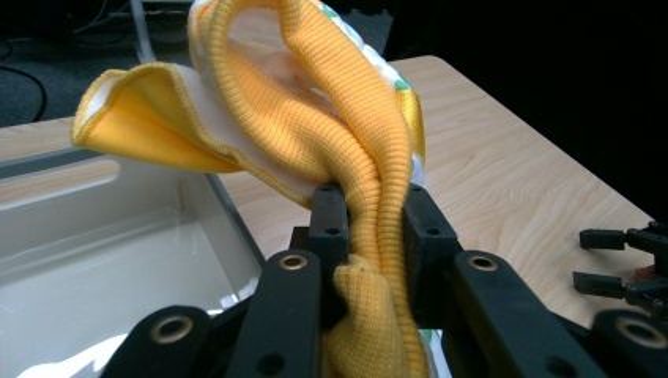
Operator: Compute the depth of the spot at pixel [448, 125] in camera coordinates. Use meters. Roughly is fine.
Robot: ~0.51 m.
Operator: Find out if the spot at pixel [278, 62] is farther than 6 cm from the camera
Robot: Yes.
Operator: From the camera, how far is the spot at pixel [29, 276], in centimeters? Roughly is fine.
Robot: ~25 cm.
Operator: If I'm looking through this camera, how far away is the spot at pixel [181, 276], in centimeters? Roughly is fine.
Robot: ~28 cm.
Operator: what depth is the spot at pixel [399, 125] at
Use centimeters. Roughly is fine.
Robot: ~9 cm.
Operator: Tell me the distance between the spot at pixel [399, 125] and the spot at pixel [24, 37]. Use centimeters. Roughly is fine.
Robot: ~194 cm.
